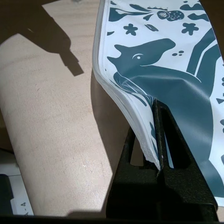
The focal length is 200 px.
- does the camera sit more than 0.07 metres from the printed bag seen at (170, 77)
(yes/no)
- Yes.
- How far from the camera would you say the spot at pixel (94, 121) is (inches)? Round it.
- 6 inches.
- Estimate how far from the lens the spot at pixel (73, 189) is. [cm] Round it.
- 13 centimetres.
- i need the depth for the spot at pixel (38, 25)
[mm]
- 201 millimetres.
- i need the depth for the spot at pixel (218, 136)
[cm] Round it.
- 11 centimetres.
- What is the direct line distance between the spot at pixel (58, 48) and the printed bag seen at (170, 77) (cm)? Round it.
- 11 centimetres.
